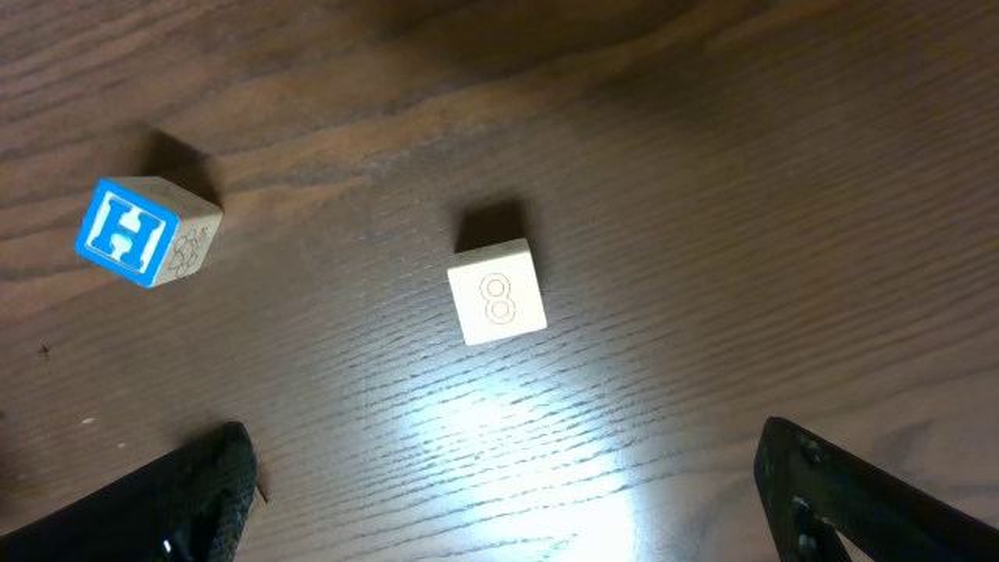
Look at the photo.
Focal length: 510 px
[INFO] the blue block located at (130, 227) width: 3.0cm
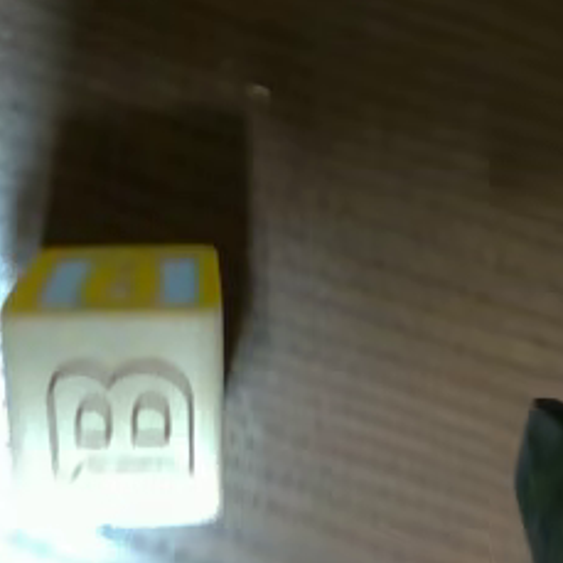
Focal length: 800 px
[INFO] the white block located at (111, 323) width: 2.8cm
